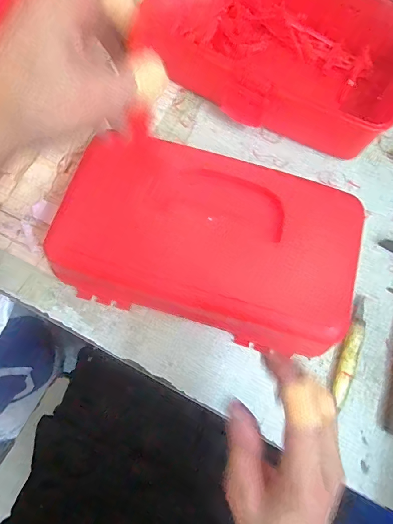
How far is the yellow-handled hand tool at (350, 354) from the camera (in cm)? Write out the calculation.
Edges: (364, 297), (336, 408)
Physical size across the view ≈ 13.5 cm
Size in pixels = √((364 − 336)² + (408 − 297)²) = 114 px
Focal length ≈ 350 px
Distance from the camera = focal length × physical size ÷ size in pixels = 350 × 13.5 ÷ 114 = 41.4 cm
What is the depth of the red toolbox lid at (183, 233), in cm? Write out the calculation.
Edges: (59, 206), (354, 294)
Physical size across the view ≈ 33.8 cm
Size in pixels = √((354 − 59)² + (294 − 206)²) = 308 px
Distance from the camera = focal length × physical size ÷ size in pixels = 350 × 33.8 ÷ 308 = 38.4 cm
